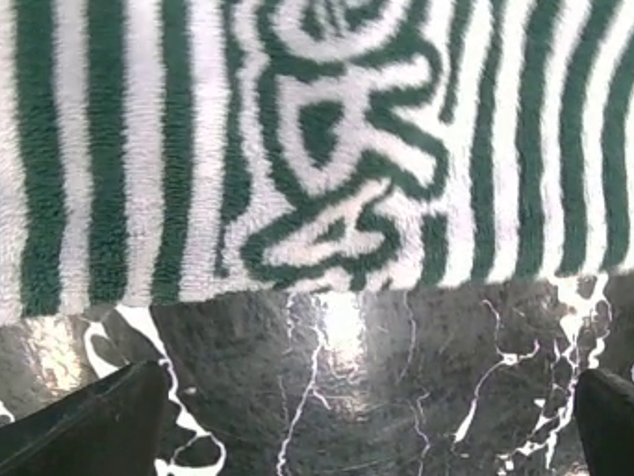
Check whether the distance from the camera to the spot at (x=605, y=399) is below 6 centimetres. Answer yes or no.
no

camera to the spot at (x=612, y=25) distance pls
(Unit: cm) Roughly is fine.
approx. 23 centimetres

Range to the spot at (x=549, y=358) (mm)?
approx. 275 millimetres

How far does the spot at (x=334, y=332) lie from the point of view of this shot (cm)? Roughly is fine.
approx. 25 centimetres

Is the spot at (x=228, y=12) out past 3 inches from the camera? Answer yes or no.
yes

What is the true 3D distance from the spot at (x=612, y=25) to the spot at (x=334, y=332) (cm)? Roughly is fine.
approx. 14 centimetres

